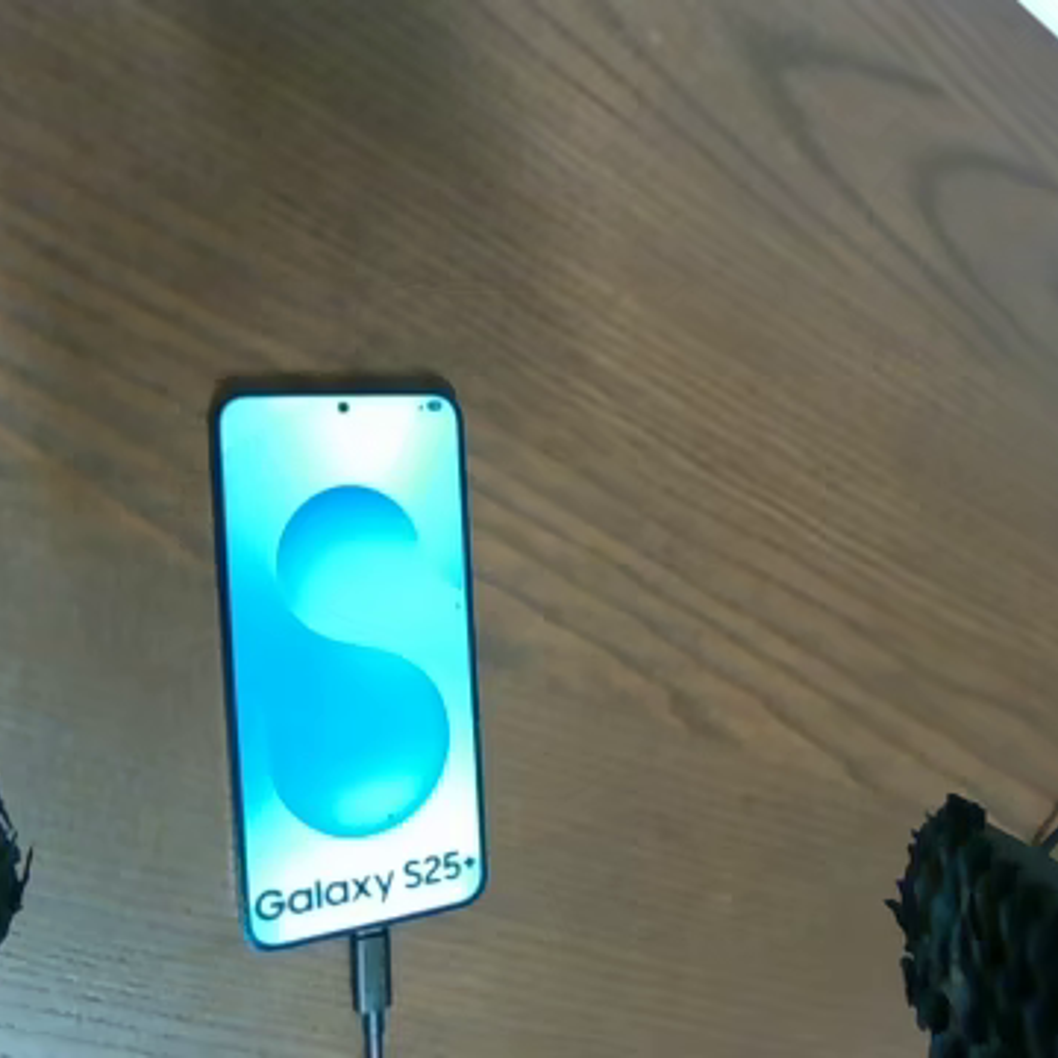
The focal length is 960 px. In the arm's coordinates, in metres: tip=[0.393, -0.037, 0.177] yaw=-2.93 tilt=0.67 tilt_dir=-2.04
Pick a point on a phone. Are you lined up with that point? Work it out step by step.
Phone: at (342, 489)
Where the gripper would land, going straight down: (149, 677)
Gap right in the image ≈ 0.050 m
Gap up in the image ≈ 0.054 m
Image right, in the arm's axes = (cos(yaw), sin(yaw)) = (cos(-2.93), sin(-2.93)) = (-0.978, -0.210)
Image up, in the arm's axes = (-sin(yaw), cos(yaw)) = (0.210, -0.978)
Move = gap right × image right + gap up × image up = 0.050 × (-0.978, -0.210) + 0.054 × (0.210, -0.978) = (-0.038, -0.063) m
Target = tip + move = (0.393, -0.037) + (-0.038, -0.063) = (0.355, -0.100) m
Length of the move = √((-0.038)² + (-0.063)²) = 0.074 m
Lined up (within 0.02 m)? 0.074 ≥ 0.02, so no
